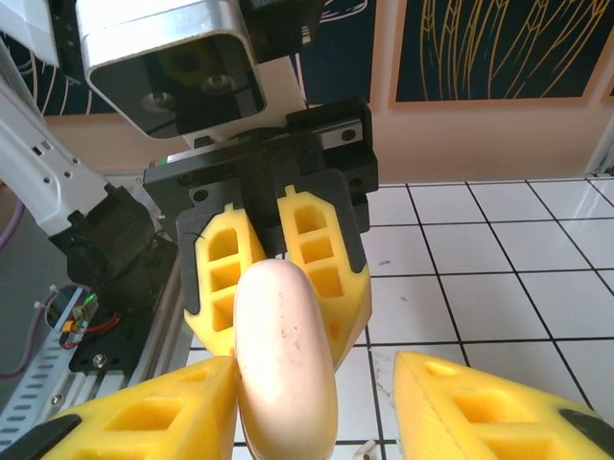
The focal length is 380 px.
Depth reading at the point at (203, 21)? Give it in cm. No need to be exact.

Approx. 9cm.

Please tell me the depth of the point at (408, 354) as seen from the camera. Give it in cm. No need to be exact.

Approx. 9cm.

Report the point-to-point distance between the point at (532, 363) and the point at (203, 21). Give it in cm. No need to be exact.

Approx. 44cm.

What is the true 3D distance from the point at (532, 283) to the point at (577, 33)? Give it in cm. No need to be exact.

Approx. 39cm.

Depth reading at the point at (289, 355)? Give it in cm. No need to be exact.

Approx. 8cm.

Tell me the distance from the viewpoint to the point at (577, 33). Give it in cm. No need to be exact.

Approx. 56cm.

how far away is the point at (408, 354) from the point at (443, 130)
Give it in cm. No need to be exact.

Approx. 65cm.

